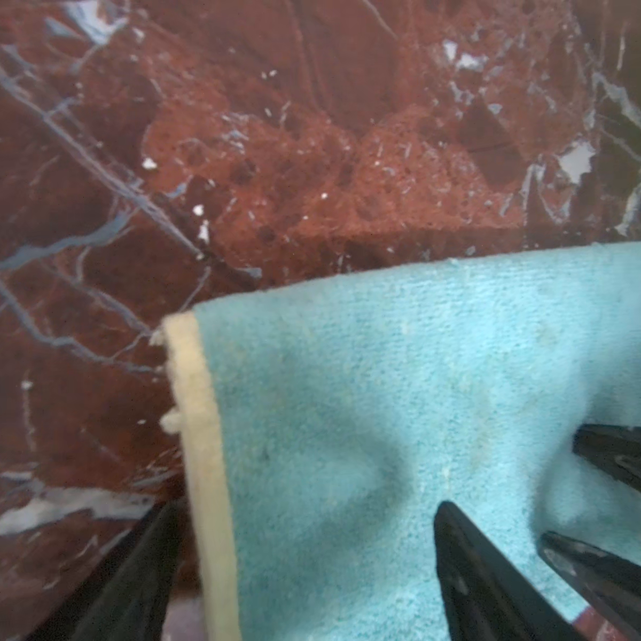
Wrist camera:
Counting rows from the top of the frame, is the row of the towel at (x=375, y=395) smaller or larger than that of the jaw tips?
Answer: The row number is smaller for the towel at (x=375, y=395).
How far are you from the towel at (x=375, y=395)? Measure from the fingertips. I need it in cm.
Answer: I'd put it at 4 cm.
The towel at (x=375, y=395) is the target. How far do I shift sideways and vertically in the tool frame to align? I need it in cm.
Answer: It's 2 cm to the right and 3 cm up in the gripper's frame.
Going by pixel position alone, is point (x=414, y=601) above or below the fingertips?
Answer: In the picture, point (x=414, y=601) is below the fingertips.
